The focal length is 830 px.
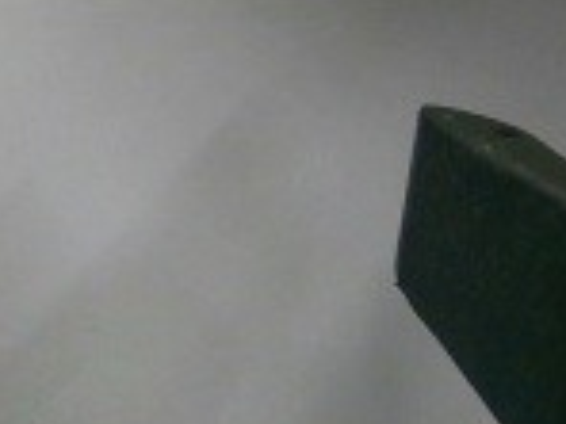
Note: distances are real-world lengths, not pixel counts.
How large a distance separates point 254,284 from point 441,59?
0.062 m

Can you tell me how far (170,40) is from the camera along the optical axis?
0.147m

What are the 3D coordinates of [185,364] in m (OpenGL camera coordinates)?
(-0.014, -0.022, -0.120)

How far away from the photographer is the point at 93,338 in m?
0.117

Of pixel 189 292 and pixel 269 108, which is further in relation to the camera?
pixel 269 108

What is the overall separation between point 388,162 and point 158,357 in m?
0.054

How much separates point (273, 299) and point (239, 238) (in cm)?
1.1

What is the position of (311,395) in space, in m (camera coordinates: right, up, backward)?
(0.003, -0.026, -0.124)

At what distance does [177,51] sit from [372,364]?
0.062 m

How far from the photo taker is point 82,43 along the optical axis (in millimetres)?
140

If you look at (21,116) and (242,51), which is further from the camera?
(242,51)

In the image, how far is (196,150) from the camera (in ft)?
0.450

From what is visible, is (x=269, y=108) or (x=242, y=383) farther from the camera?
(x=269, y=108)

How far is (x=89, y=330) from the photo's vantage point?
0.385 ft

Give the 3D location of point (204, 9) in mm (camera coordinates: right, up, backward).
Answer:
(-15, 37, -152)

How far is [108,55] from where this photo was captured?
0.141m

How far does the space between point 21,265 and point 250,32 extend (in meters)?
0.062

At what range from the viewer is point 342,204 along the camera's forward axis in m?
0.141

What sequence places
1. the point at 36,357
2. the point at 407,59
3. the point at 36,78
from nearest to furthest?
1. the point at 36,357
2. the point at 36,78
3. the point at 407,59

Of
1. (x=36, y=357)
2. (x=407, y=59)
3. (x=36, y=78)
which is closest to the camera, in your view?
(x=36, y=357)

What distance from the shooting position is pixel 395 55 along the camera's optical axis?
161 mm

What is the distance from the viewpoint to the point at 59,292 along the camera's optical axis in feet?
0.388
